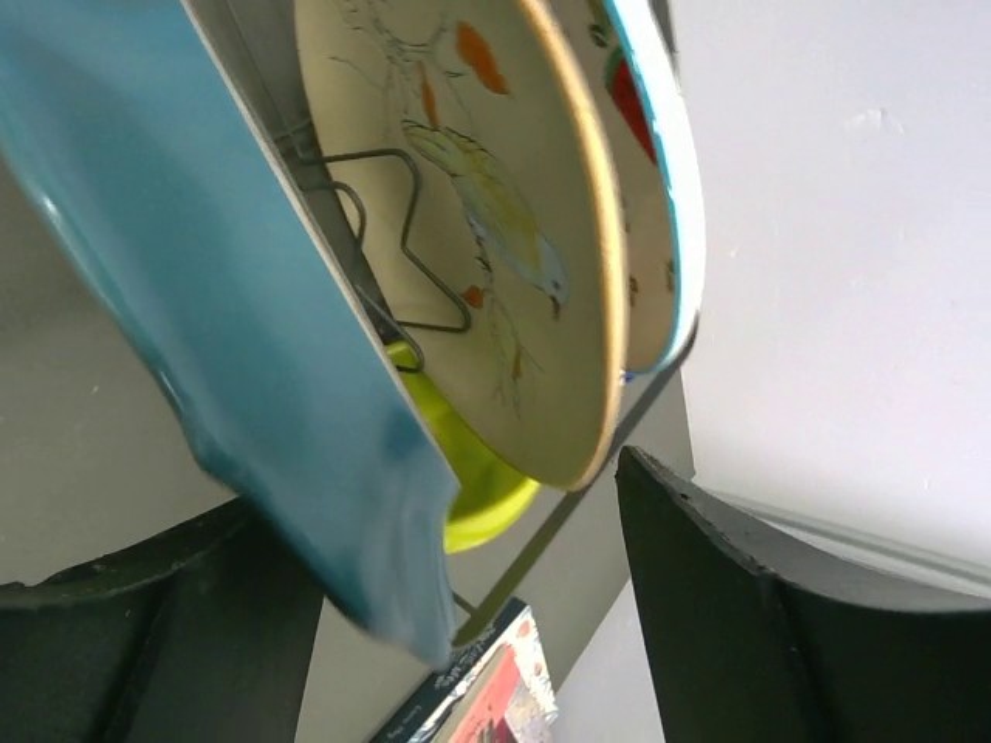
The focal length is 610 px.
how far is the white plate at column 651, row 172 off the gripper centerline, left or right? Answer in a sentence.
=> The lateral shift required before the jaws line up with the white plate at column 651, row 172 is 4.6 cm to the right.
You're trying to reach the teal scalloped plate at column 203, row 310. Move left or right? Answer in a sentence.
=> To line up with the teal scalloped plate at column 203, row 310, the gripper must shift left.
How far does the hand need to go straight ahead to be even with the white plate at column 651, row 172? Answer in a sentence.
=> In the gripper's forward direction, the gap from the tips to the white plate at column 651, row 172 measures 6.8 cm.
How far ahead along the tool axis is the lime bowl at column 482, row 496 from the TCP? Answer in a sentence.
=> The approach-axis offset between the TCP and the lime bowl at column 482, row 496 is 4.8 cm.
